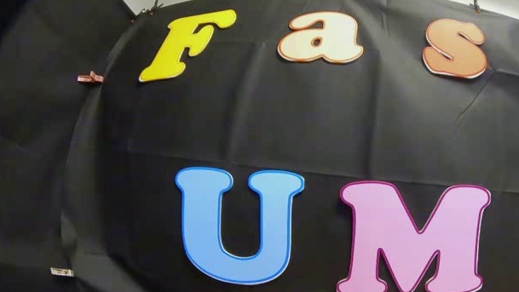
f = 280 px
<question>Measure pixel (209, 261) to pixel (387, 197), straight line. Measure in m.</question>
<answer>approximately 0.480 metres</answer>
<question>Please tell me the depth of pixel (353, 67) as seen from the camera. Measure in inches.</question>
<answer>approximately 26.4 inches</answer>
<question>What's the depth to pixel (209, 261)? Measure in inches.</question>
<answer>approximately 25.8 inches</answer>
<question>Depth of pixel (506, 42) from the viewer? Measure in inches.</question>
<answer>approximately 23.0 inches</answer>
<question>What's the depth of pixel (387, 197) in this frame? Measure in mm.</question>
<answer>approximately 527 millimetres</answer>
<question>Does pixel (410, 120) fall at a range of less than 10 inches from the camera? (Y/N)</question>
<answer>N</answer>
